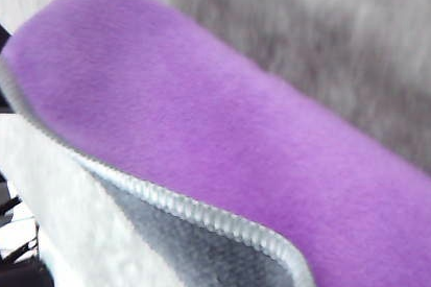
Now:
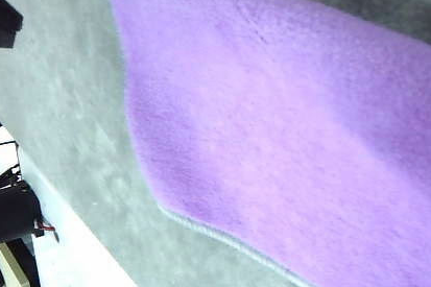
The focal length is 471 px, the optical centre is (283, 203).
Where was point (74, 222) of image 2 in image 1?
out of view
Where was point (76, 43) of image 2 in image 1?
hidden
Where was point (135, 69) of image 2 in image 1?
hidden
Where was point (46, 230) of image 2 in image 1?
out of view
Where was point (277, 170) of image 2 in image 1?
hidden
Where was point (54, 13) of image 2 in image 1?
hidden
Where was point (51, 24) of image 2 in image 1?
hidden
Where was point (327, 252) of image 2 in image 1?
out of view
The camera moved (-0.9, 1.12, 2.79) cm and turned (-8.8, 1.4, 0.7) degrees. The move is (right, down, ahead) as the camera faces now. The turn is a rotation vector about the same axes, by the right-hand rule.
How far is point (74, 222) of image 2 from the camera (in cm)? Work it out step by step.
In image 1: out of view, so can't triangulate
Estimated depth ≈ 48.2 cm
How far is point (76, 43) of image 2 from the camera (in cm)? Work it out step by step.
In image 1: hidden, so can't triangulate
Estimated depth ≈ 33.8 cm
